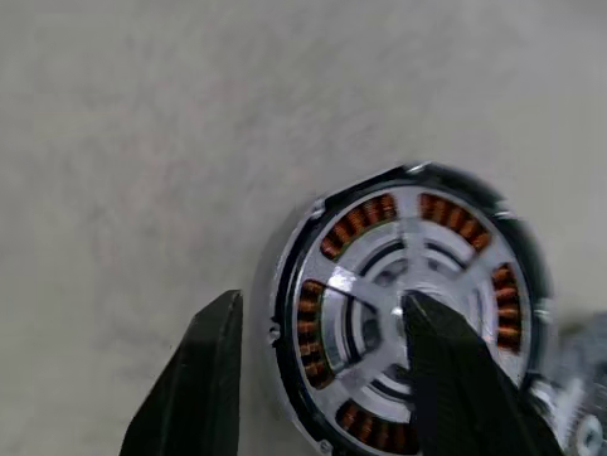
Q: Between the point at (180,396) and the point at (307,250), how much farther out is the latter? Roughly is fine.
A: Approximately 3 inches
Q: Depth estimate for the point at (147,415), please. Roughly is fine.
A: Approximately 3 inches
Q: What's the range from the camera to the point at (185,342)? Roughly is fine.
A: Approximately 3 inches
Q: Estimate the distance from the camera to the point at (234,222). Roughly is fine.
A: Approximately 5 inches
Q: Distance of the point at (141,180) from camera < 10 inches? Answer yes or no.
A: Yes
